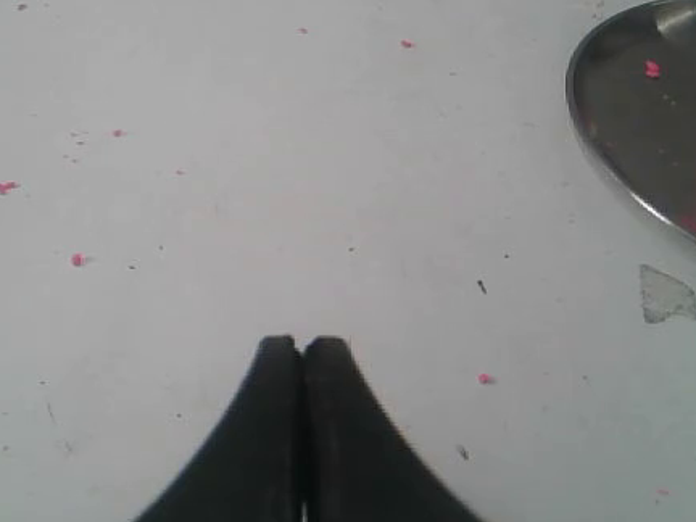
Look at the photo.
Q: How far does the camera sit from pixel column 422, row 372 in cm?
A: Roughly 30.1 cm
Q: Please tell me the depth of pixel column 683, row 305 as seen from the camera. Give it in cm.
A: Roughly 33.5 cm
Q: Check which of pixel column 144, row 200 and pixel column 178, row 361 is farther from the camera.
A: Pixel column 144, row 200
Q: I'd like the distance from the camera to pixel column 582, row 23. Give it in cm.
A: Roughly 49.3 cm
